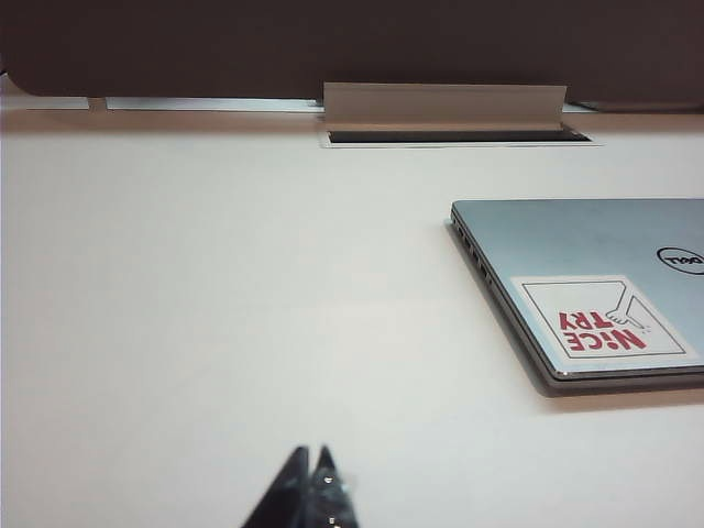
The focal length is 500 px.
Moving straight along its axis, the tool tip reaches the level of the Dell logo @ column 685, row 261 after 0.29 m.
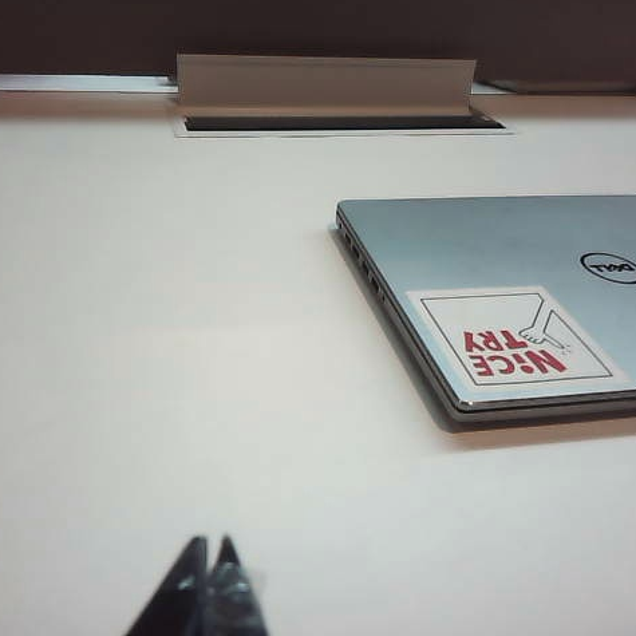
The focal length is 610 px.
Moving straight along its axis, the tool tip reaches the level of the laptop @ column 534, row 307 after 0.26 m.
